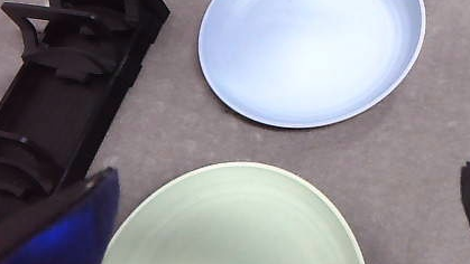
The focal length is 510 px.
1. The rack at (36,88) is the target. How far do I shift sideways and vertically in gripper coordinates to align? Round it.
To line the gripper up with the rack at (36,88) in its own frame, it should move 25 centimetres left and 11 centimetres down.
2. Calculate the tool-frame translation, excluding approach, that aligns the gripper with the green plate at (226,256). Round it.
Move the gripper 5 centimetres left and 18 centimetres down.
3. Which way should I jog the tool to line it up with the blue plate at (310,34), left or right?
Easy: right.
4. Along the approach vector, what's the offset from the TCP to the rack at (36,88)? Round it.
34 centimetres ahead.
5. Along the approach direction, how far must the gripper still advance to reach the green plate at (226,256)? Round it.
Around 19 centimetres forward.
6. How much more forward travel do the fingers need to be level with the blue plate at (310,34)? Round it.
34 centimetres more.
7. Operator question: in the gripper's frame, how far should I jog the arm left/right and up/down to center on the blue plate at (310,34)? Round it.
In the gripper's own frame, pointing the fingers straight at the blue plate at (310,34) calls for a shift of 2 centimetres right and 5 centimetres down.
